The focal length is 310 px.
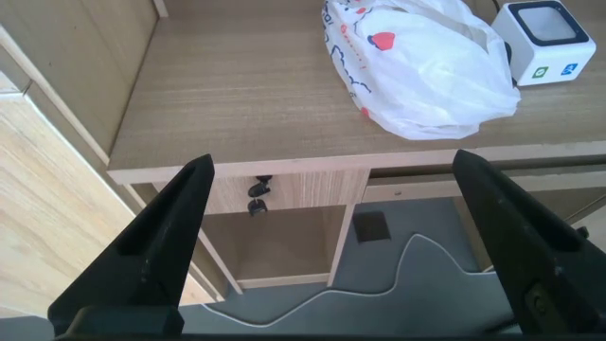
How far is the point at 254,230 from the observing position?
0.97m

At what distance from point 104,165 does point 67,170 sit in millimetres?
38

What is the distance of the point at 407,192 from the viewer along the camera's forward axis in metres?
0.50

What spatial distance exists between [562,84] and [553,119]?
0.277ft

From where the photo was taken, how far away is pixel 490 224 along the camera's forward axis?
0.334ft

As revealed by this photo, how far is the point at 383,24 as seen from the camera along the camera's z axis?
0.34 m

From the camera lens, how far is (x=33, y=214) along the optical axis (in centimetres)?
43.9

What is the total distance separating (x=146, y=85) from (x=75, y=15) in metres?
0.12

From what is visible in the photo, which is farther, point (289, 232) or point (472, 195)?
point (289, 232)

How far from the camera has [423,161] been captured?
1.312ft

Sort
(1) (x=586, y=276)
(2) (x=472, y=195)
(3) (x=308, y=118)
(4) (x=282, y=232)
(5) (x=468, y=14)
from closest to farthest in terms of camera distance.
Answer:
1. (1) (x=586, y=276)
2. (2) (x=472, y=195)
3. (3) (x=308, y=118)
4. (5) (x=468, y=14)
5. (4) (x=282, y=232)

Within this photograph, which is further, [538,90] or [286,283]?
[286,283]

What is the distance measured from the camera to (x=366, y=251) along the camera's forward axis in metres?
1.08

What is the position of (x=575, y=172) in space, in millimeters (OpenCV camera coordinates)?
(431, -8, 500)

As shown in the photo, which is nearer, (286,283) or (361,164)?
(361,164)

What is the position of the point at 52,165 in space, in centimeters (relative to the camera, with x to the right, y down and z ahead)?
(-28.4, -1.4, 35.6)

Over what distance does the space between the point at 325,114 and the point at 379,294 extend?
769 millimetres

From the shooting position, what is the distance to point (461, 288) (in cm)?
102.1

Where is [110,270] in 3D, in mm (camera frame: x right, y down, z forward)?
(-46, 22, 75)

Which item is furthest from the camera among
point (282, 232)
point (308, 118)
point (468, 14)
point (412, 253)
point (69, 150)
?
point (412, 253)

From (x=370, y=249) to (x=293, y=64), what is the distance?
77.0cm

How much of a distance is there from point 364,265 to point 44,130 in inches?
36.81

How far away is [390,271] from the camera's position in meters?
1.04
